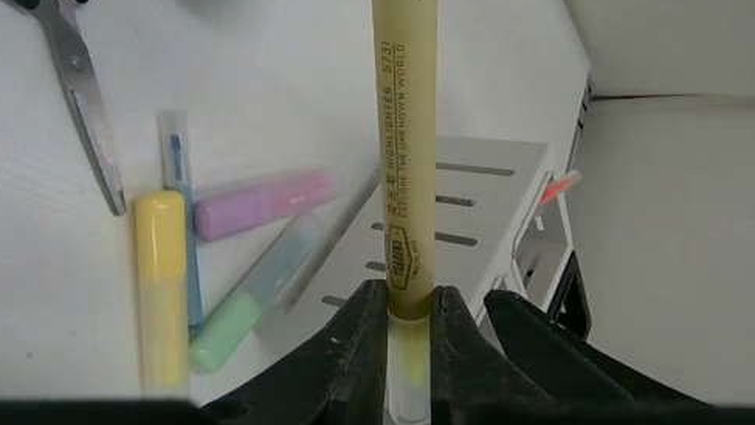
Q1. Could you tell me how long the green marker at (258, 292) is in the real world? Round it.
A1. 5 inches

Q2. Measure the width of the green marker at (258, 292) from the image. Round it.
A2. 1 inch

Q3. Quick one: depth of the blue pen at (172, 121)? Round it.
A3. 12 inches

